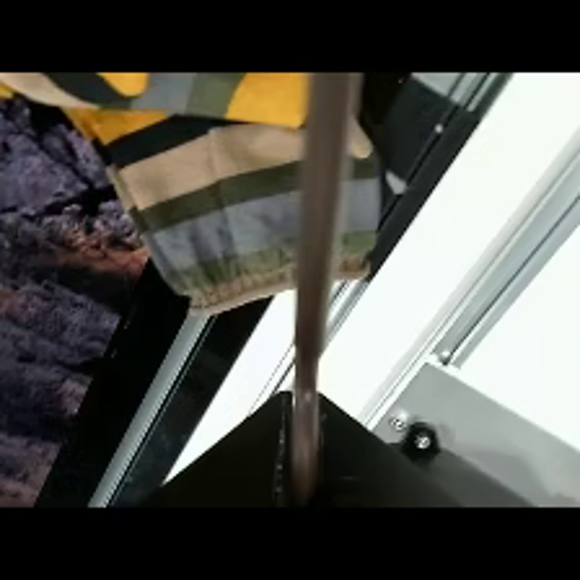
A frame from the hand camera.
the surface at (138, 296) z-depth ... 35.6cm.
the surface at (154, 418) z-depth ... 39.0cm.
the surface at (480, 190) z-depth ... 29.8cm.
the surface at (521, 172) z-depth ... 29.0cm.
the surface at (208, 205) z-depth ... 30.1cm.
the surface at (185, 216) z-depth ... 30.7cm.
